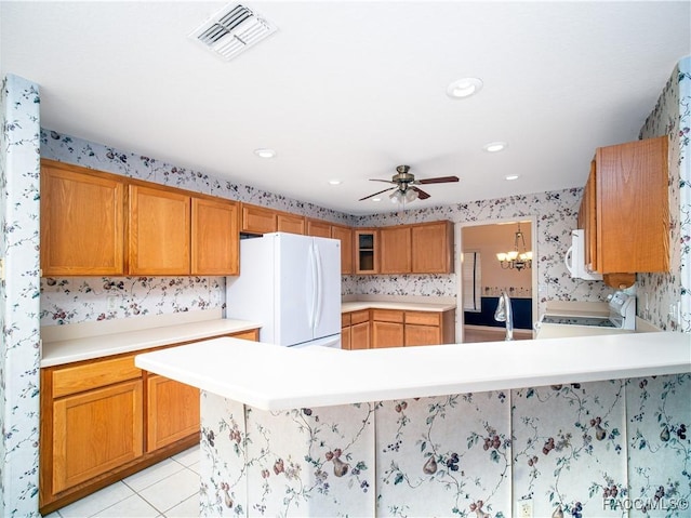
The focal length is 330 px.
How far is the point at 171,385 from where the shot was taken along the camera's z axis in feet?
7.85

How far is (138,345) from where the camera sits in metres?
2.21

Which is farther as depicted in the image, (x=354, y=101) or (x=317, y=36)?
(x=354, y=101)

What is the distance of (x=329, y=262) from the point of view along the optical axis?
11.6 ft

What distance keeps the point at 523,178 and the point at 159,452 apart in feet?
13.1

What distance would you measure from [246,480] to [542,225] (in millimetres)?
4200

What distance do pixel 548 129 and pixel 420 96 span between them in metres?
1.05

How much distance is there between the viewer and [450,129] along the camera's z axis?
222 centimetres

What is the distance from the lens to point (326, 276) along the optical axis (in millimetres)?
3492

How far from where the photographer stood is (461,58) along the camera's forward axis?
1.49 metres

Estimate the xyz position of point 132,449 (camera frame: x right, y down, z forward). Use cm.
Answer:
(-140, 125, 218)

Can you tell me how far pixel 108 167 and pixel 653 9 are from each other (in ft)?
10.7

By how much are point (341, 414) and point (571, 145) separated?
104 inches

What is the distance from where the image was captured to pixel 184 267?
276cm

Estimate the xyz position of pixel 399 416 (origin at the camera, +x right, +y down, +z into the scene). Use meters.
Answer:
(0.19, 0.54, 1.13)

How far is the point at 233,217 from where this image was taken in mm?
3178

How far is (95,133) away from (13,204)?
894mm

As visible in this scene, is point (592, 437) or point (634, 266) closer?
point (592, 437)

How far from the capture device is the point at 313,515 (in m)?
1.04

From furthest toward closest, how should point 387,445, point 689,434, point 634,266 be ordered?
1. point 634,266
2. point 689,434
3. point 387,445

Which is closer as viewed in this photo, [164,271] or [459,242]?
[164,271]

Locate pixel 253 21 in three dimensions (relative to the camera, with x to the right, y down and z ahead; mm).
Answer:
(-351, -908, 1260)

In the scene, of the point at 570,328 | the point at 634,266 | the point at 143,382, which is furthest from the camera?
the point at 570,328
